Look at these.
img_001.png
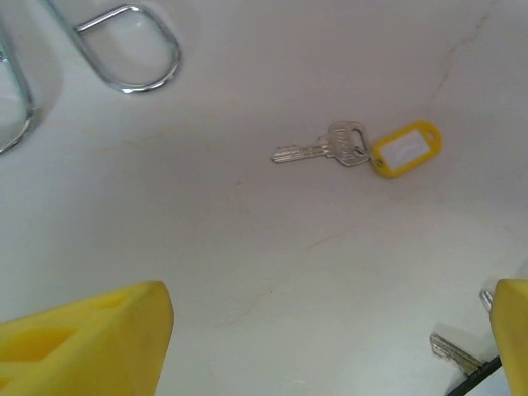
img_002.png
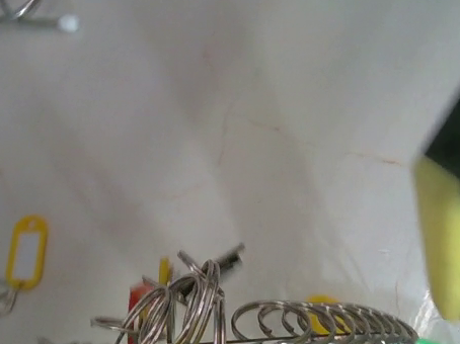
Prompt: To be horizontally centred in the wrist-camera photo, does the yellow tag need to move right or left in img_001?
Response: left

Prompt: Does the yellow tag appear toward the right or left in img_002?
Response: left

